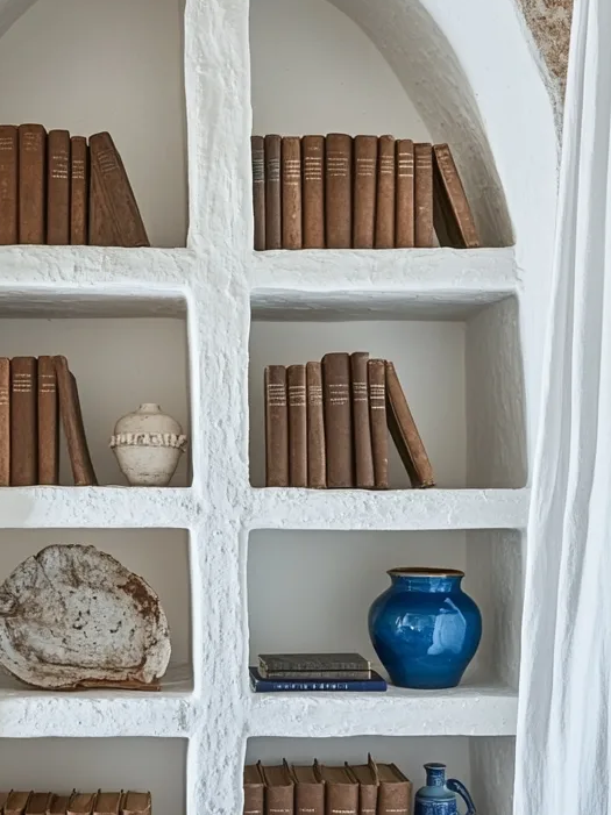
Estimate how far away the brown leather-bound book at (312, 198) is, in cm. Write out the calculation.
Edge pixels: (312, 135), (312, 248)
Real size ≈ 22.8 cm
Apparent size = 248 - 135 = 113 px
Focal length ≈ 1160 px
Distance from the camera = focal length * real size / apparent size = 1160 * 22.8 / 113 = 234.1 cm
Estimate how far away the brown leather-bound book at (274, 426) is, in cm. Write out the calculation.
Edge pixels: (275, 365), (277, 487)
Real size ≈ 24.6 cm
Apparent size = sqrt((277 - 275)^2 + (487 - 365)^2) = 122 px
Distance from the camera = focal length * real size / apparent size = 1160 * 24.6 / 122 = 233.9 cm
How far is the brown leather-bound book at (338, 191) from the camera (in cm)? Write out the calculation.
Edge pixels: (338, 133), (338, 248)
Real size ≈ 23.3 cm
Apparent size = 248 - 133 = 115 px
Distance from the camera = focal length * real size / apparent size = 1160 * 23.3 / 115 = 235.0 cm
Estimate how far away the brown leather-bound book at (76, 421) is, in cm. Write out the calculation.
Edge pixels: (59, 356), (85, 486)
Real size ≈ 27.0 cm
Apparent size = sqrt((85 - 59)^2 + (486 - 356)^2) = 133 px
Distance from the camera = focal length * real size / apparent size = 1160 * 27.0 / 133 = 235.5 cm
